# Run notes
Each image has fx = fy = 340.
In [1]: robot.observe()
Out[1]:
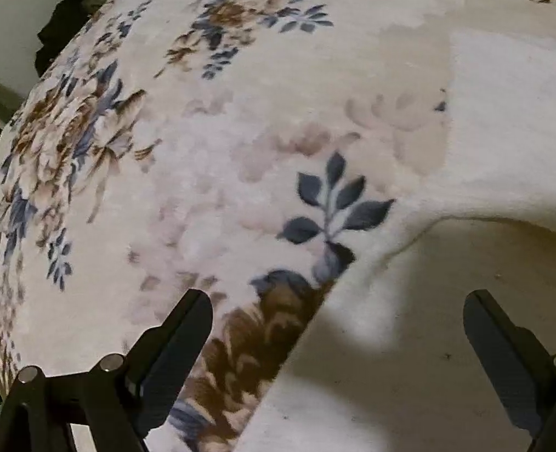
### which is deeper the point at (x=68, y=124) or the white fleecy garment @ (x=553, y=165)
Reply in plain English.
The point at (x=68, y=124) is the farther one.

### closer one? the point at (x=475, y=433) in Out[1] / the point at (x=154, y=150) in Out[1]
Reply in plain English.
The nearer one is the point at (x=475, y=433) in Out[1].

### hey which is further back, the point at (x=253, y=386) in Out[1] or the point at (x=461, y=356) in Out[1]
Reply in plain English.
The more distant is the point at (x=253, y=386) in Out[1].

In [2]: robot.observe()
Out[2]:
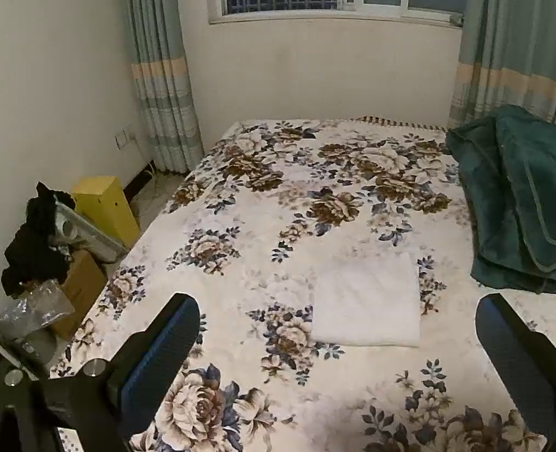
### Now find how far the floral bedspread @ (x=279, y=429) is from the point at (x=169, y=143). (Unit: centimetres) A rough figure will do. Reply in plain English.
It's about 182 centimetres.

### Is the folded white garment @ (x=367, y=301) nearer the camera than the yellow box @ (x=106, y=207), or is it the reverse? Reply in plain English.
the folded white garment

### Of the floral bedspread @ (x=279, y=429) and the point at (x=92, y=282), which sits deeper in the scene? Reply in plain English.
The point at (x=92, y=282) is farther.

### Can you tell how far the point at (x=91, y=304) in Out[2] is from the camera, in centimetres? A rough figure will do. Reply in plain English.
It's roughly 138 centimetres from the lens.

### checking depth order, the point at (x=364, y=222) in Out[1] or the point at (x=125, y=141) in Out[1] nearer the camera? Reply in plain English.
Looks like the point at (x=364, y=222) in Out[1].

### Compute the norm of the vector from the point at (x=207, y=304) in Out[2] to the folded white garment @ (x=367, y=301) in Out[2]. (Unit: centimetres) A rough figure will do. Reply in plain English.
approx 40 centimetres

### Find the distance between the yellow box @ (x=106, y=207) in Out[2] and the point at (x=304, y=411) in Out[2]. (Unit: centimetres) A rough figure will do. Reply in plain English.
It's about 135 centimetres.

